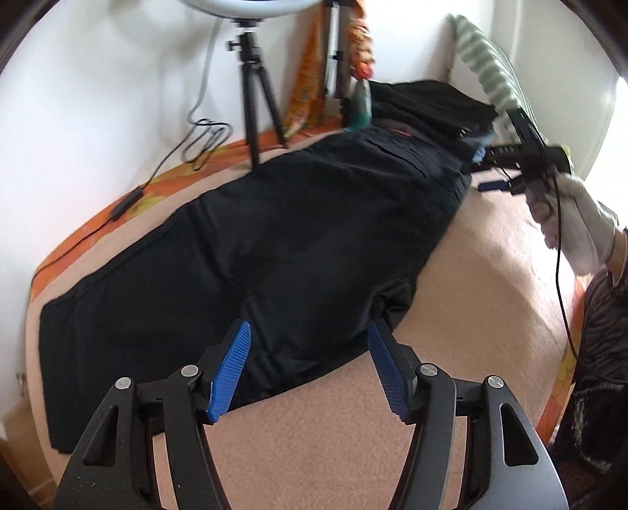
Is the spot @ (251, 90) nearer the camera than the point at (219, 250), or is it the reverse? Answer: point at (219, 250)
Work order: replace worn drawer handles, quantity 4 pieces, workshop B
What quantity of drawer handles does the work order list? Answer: 4 pieces
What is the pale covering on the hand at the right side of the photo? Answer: Glove
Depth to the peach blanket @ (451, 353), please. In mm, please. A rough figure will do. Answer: 195
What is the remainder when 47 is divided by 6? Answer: The remainder is 5, because 6 times 7 is 42 and 47 minus 42 is 5.
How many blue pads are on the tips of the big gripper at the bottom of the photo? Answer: Two blue pads
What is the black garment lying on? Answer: The black garment is lying on a peach-coloured blanket.
